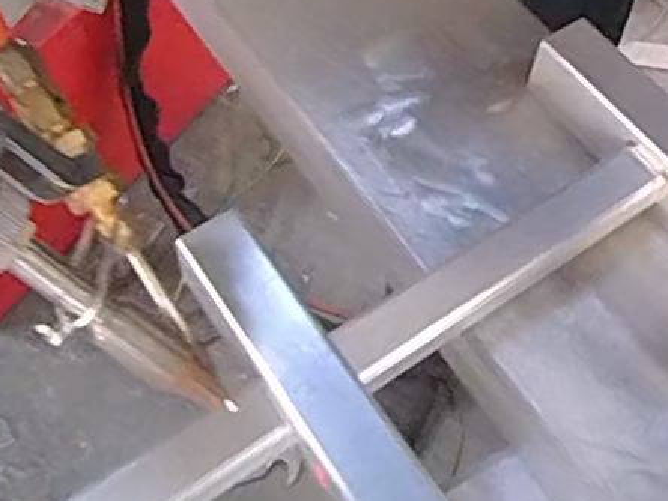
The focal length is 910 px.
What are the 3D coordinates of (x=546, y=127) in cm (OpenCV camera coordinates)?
(11.1, -6.5, 46.6)

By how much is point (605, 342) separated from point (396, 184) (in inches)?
4.80

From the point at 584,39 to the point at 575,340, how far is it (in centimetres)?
14.9

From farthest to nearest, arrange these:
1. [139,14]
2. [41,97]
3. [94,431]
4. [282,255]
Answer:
1. [282,255]
2. [94,431]
3. [139,14]
4. [41,97]

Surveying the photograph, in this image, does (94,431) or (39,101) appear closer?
(39,101)

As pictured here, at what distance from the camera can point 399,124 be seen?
461 mm

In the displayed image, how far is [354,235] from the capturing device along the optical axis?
1217 mm

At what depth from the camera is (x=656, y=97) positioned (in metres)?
0.447

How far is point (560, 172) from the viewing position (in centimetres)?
45.1

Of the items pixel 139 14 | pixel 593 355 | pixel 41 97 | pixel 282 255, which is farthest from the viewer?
pixel 282 255

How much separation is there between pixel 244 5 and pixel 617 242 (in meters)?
0.236

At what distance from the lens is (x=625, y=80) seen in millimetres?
445

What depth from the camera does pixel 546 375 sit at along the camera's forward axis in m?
0.404

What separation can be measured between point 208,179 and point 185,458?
94.1 centimetres

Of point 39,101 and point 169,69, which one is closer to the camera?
point 39,101

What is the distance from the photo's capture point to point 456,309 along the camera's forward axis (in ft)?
1.237

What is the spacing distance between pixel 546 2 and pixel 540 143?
22.4cm

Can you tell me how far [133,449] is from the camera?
1090 mm

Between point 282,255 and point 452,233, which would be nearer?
point 452,233

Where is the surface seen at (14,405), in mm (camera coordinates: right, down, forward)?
(-380, 182, 1107)

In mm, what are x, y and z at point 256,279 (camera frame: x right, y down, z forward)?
(-31, 11, 373)

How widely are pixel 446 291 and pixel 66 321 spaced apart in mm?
165

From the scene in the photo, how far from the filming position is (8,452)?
3.592 feet
